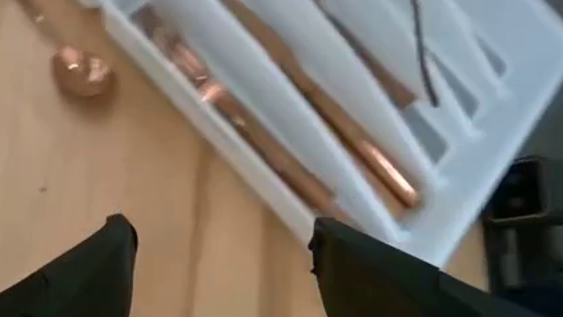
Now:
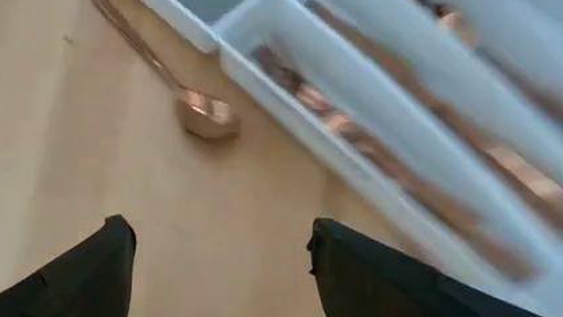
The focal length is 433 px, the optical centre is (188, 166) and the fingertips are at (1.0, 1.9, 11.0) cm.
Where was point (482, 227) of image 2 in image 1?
[336, 204]
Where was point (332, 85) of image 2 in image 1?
[212, 56]
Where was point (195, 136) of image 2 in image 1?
[70, 94]
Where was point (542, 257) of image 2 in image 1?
[382, 233]
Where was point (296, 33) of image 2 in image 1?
[181, 0]
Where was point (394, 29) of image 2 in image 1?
[279, 10]
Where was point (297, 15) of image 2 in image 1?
out of view
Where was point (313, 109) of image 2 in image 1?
[191, 79]
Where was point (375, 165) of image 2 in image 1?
[247, 139]
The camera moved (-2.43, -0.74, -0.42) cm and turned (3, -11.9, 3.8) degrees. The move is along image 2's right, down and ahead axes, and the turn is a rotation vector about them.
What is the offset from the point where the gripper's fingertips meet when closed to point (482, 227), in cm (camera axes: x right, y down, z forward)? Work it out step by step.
Match in image 1: (336, 204)
Lens distortion: small, but the shift is too small to rely on once the turn is undone
Depth by eye ≈ 26.8 cm
Right of the camera ≈ 18.4 cm
Down from the camera ≈ 3.8 cm
Offset = (right, down, depth) − fingertips = (18.4, 3.8, 26.8) − (1.0, 1.9, 11.0) = (17.4, 1.9, 15.8) cm
Would the fingertips close on that exact spot? no
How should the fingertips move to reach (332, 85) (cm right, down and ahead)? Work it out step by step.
Match in image 1: (212, 56)
Lens distortion: small
Without the rotation = (212, 56) rotated by (-3, 11.9, -3.8) degrees = (297, 72)
Parallax in x = 297 − 332 = -35 px
Pixels from centre = 297 − 188 = 109 px
Depth = (focal length × move right − pixels from centre × move ahead) ÷ parallax = (433 × (-2.43) − 109 × (-0.42)) ÷ (-35) = (-1052.19 − (-45.78)) ÷ (-35) = -1006.41 ÷ (-35) = 28.8 cm
Right of the camera = (x − centre x) × depth ÷ focal length = (332 − 188) × 28.8 ÷ 433 = 9.6 cm
Down from the camera = (y − centre y) × depth ÷ focal length = (85 − 166) × 28.8 ÷ 433 = -5.4 cm
Offset = (right, down, depth) − fingertips = (9.6, -5.4, 28.8) − (1.0, 1.9, 11.0) = (8.6, -7.3, 17.8) cm
Would the fingertips close on that exact spot? no
